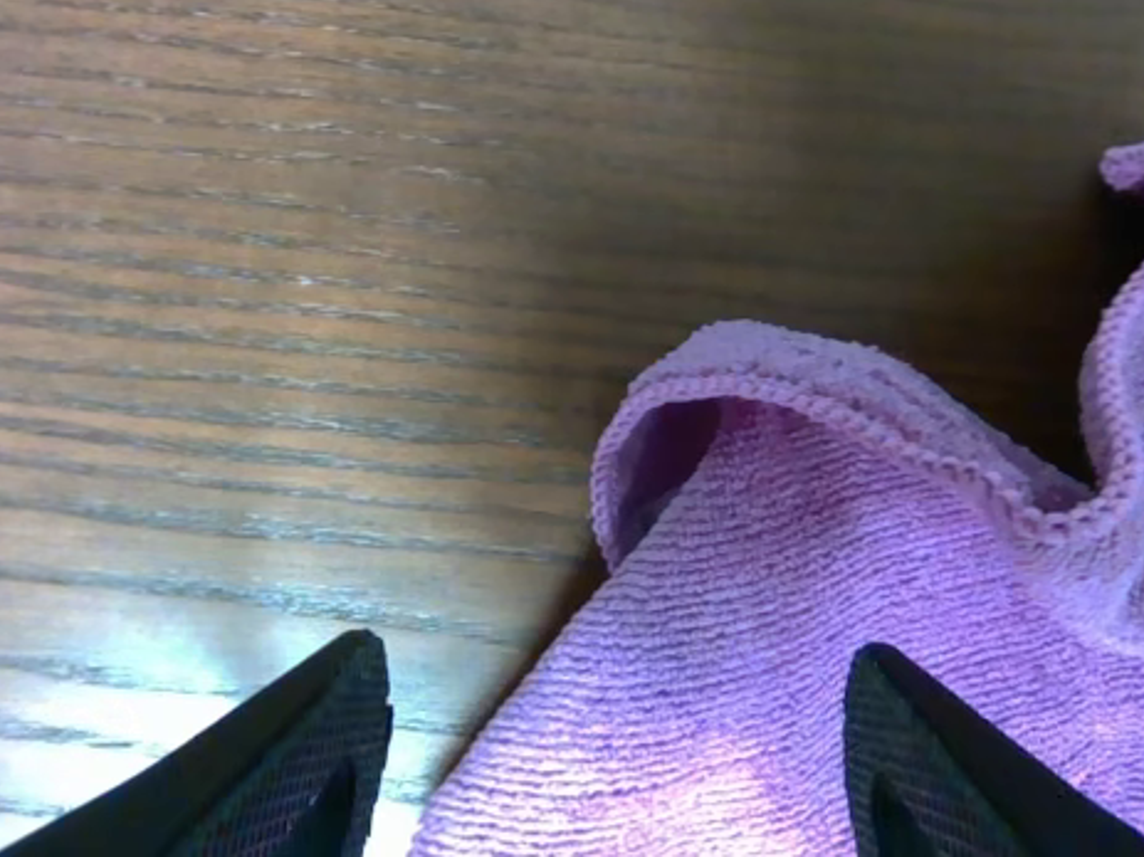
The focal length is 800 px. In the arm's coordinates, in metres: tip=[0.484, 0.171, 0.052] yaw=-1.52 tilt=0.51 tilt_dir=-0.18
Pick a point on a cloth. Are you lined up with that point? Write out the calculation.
Cloth: pixel (920, 589)
Spot straight below the gripper: (580, 620)
Gap right in the image ≈ 0.065 m
Gap up in the image ≈ 0.004 m
Image right, in the arm's axes = (cos(yaw), sin(yaw)) = (cos(-1.52), sin(-1.52)) = (0.051, -0.999)
Image up, in the arm's axes = (-sin(yaw), cos(yaw)) = (0.999, 0.051)
Move = gap right × image right + gap up × image up = 0.065 × (0.051, -0.999) + 0.004 × (0.999, 0.051) = (0.007, -0.065) m
Target = tip + move = (0.484, 0.171) + (0.007, -0.065) = (0.491, 0.106) m
Length of the move = √(0.007² + (-0.065)²) = 0.065 m
Lined up (within 0.02 m)? 0.065 ≥ 0.02, so no
